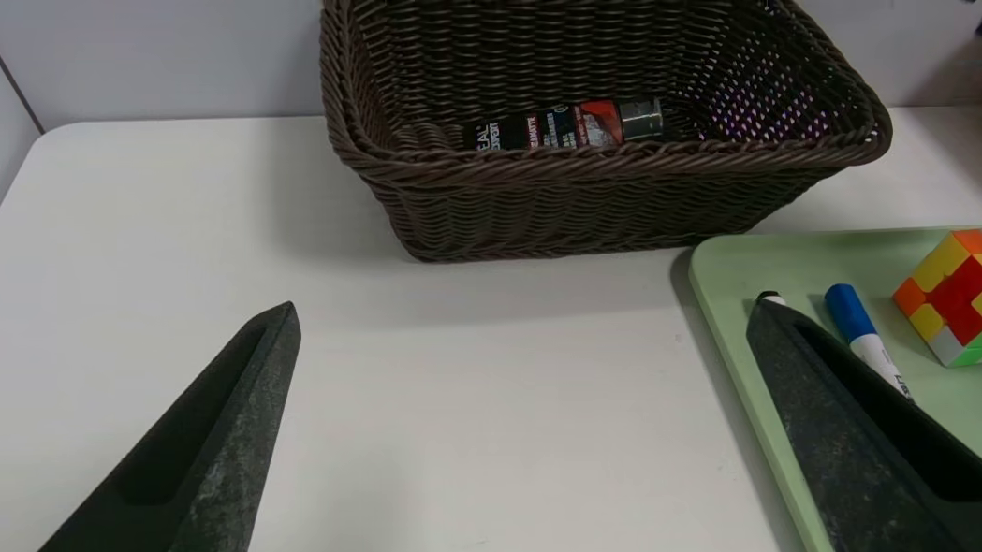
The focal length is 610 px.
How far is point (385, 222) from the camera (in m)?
0.391
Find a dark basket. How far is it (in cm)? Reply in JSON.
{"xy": [434, 66], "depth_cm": 41.8}
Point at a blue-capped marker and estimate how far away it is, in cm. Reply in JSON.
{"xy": [846, 310], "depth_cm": 34.4}
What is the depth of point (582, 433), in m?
0.306
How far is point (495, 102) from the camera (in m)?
0.439
